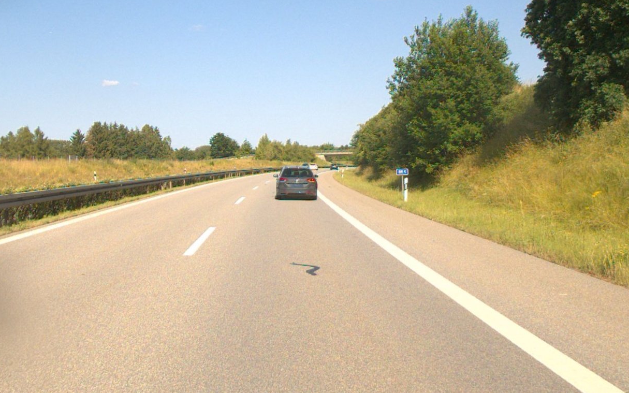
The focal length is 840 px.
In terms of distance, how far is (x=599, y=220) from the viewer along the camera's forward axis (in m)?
21.5

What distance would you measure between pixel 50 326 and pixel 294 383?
288 cm

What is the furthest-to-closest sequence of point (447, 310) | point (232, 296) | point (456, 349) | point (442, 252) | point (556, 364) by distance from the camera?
point (442, 252)
point (232, 296)
point (447, 310)
point (456, 349)
point (556, 364)

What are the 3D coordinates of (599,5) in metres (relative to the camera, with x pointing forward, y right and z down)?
(35.71, 12.13, -7.73)

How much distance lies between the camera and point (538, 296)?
32.5 ft

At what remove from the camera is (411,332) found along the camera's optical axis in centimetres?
776

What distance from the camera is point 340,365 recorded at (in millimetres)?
6402

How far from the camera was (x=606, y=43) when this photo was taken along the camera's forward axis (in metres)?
30.3

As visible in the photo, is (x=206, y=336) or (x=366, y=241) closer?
(x=206, y=336)

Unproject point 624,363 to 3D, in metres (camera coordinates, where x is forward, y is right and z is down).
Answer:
(6.66, 2.41, 1.23)

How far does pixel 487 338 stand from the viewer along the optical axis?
7630mm

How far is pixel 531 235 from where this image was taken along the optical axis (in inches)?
643

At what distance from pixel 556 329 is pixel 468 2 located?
41599mm

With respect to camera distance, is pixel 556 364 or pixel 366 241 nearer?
pixel 556 364

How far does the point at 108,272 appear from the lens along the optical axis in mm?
11501

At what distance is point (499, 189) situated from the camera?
31.8m

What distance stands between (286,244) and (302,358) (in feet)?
30.0

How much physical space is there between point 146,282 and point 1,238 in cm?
685

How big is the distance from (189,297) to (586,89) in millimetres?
25305

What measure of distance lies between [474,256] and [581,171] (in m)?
14.0

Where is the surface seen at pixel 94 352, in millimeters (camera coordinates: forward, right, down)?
(6700, -1763, 1193)

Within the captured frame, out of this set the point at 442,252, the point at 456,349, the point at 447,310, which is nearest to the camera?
the point at 456,349

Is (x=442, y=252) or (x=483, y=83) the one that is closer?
(x=442, y=252)
